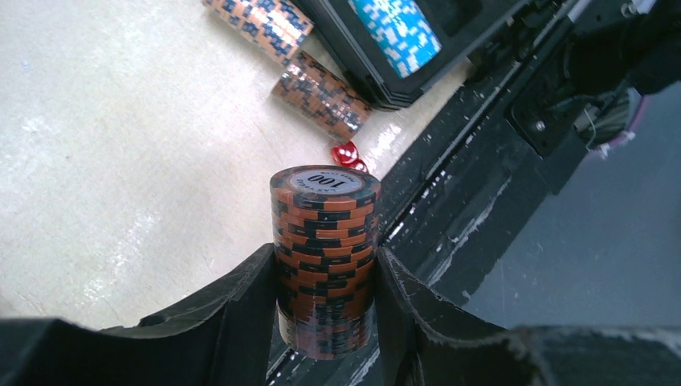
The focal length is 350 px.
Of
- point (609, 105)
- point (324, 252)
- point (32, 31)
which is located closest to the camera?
point (324, 252)

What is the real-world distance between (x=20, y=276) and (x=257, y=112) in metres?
0.197

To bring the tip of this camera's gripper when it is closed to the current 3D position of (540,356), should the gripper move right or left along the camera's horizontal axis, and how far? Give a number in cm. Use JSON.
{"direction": "right", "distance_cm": 2.5}

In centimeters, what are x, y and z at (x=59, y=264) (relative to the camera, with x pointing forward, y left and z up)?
(23.9, 19.9, -4.9)

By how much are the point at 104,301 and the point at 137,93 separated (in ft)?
0.498

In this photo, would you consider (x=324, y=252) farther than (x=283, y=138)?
No

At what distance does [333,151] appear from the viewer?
0.286m

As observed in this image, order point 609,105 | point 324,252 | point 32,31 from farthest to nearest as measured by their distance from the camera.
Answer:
point 609,105 > point 32,31 > point 324,252

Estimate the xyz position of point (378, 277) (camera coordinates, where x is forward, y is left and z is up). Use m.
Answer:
(0.115, -0.011, -0.027)

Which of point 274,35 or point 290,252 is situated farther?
point 274,35

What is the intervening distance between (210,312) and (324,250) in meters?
0.045

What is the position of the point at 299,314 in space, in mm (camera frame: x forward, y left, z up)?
(126, 17, -44)

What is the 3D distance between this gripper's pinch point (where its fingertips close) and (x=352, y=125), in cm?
13.5

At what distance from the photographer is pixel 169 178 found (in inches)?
10.07

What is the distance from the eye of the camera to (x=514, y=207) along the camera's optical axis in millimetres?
356

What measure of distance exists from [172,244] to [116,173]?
0.064 metres

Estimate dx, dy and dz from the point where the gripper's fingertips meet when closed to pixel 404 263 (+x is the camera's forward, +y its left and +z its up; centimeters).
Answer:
(17.5, -6.3, -4.0)

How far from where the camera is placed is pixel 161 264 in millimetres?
260

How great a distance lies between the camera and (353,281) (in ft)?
0.398

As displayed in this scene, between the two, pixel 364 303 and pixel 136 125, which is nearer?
pixel 364 303

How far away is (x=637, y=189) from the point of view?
41.6 centimetres

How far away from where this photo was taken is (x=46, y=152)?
23.0cm

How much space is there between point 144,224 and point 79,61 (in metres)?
0.118

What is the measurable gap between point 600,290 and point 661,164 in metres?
0.176

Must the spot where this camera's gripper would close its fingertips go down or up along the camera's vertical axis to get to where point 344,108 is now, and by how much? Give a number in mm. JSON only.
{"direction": "up", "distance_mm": 87}

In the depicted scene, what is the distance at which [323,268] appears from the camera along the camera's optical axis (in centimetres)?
11.7

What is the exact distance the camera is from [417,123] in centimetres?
31.9
